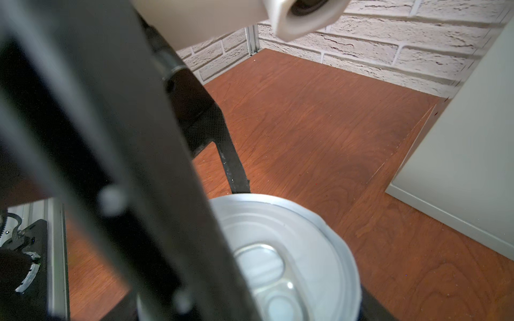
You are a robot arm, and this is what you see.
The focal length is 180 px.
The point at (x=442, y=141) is 0.109 m above the tabletop.
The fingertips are 0.169 m off the tabletop.
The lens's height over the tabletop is 0.272 m.
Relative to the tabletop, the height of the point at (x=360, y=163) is 0.000 m.
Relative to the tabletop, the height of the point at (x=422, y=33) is 0.087 m.
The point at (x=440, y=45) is 0.072 m above the tabletop.
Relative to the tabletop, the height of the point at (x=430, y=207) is 0.017 m.
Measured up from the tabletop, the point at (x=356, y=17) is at 0.103 m.
